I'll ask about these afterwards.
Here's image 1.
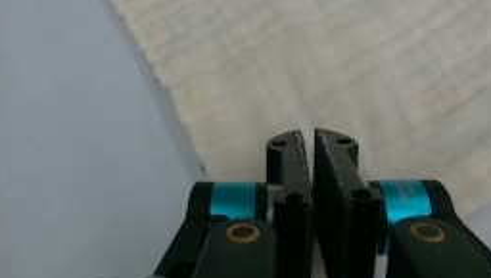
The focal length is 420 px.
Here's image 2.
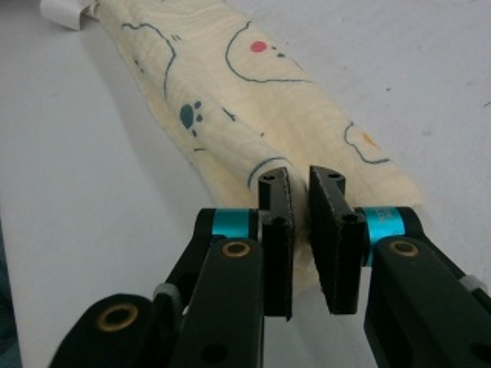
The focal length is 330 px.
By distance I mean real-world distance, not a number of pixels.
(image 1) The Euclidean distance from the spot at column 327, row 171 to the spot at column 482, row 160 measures 4.9 cm.
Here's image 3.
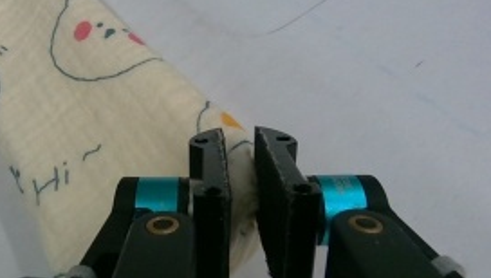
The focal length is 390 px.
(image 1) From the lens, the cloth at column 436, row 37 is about 12.4 cm away.
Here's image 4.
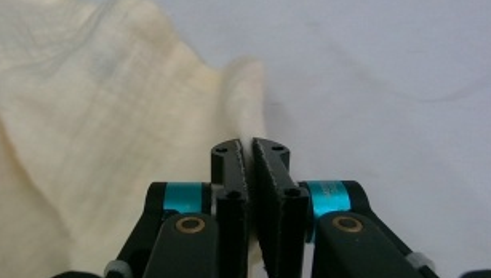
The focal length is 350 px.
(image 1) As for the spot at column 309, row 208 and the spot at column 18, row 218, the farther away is the spot at column 18, row 218.
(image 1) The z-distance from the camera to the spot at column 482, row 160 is 10.6 cm.
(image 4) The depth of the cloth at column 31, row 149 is 14.2 cm.
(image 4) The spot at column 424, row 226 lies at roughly 12.8 cm from the camera.
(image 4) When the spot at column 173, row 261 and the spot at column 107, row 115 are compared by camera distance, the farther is the spot at column 107, row 115.
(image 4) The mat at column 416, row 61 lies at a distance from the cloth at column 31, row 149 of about 17.2 cm.
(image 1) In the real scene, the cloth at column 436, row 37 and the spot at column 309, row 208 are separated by 8.1 cm, point to point.
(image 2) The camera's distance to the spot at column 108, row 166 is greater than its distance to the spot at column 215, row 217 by 8.8 cm.
